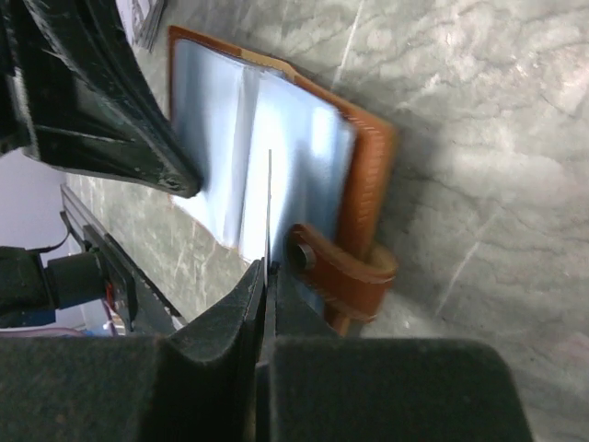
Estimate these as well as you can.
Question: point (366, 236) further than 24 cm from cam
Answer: No.

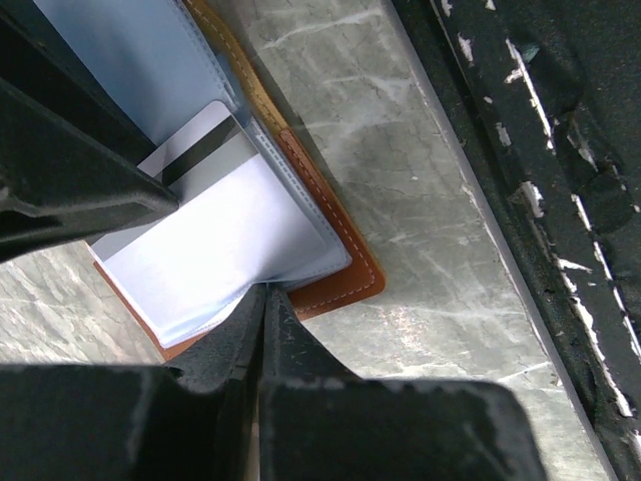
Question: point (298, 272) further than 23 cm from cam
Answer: No.

